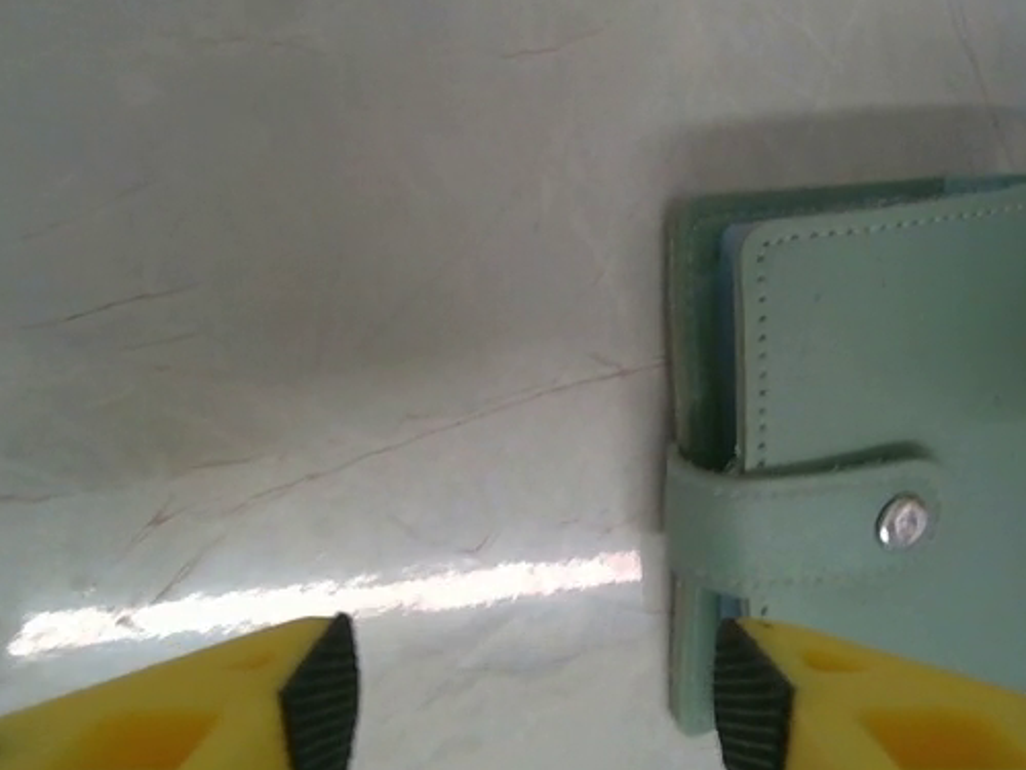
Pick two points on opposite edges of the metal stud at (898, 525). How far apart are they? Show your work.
True size ~ 1.0 cm
Edge pixels: (881, 543), (922, 502)
Apparent size = sqrt((922 - 881)**2 + (543 - 502)**2) = 58 px
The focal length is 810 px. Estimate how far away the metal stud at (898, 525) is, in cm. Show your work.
Distance = focal length * true size / apparent size = 810 * 1.0 / 58 = 14.0 cm
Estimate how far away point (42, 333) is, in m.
0.107
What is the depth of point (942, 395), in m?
0.142
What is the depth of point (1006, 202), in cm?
13.7
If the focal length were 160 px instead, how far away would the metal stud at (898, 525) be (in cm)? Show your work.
Distance = focal length * true size / apparent size = 160 * 1.0 / 58 = 2.8 cm
